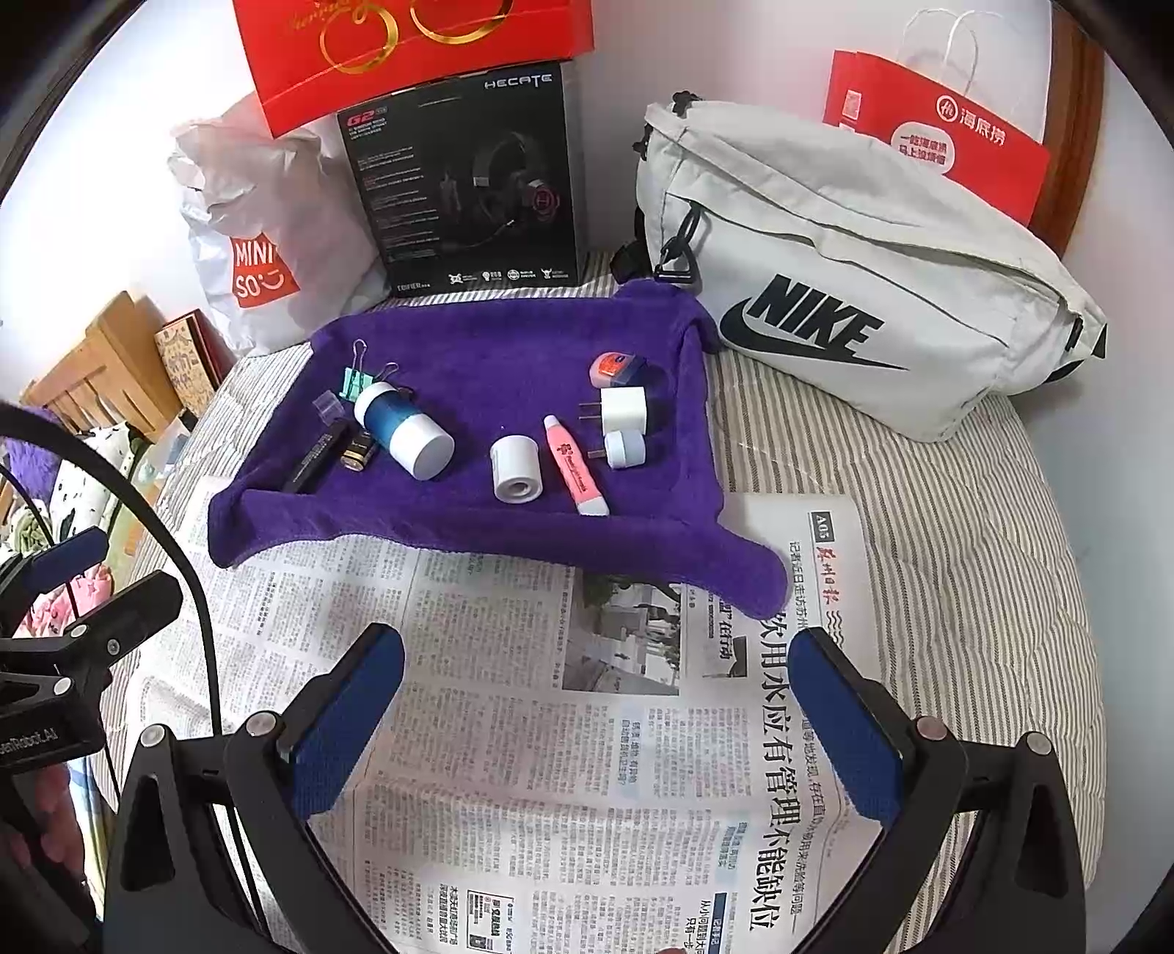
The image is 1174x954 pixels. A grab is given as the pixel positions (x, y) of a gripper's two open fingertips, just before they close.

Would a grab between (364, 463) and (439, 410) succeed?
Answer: Yes

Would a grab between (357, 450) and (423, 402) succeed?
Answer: Yes

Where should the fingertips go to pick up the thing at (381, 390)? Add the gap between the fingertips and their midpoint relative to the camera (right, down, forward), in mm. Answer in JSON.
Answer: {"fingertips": [[377, 466], [435, 415]], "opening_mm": 55, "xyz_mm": [-132, -40, 291]}

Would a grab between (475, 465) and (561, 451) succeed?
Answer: Yes

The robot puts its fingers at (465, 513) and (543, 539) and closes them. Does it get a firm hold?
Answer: No

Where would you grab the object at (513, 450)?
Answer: [[481, 483], [558, 470]]

